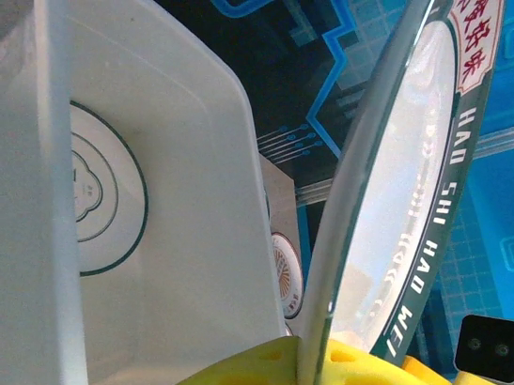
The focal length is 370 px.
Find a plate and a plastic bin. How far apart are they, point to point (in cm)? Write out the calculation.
Plate: at (109, 187), depth: about 41.2 cm
Plastic bin: at (191, 300), depth: about 41.2 cm
Difference in the image plane: about 15.9 cm
Depth difference = 41.2 - 41.2 = 0.0 cm
Distance = sqrt(difference in the image plane^2 + depth difference^2) = sqrt(15.9^2 + 0.0^2) = 15.9 cm
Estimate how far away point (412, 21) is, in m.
0.068
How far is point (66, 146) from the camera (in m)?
0.201
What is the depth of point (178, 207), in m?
0.432
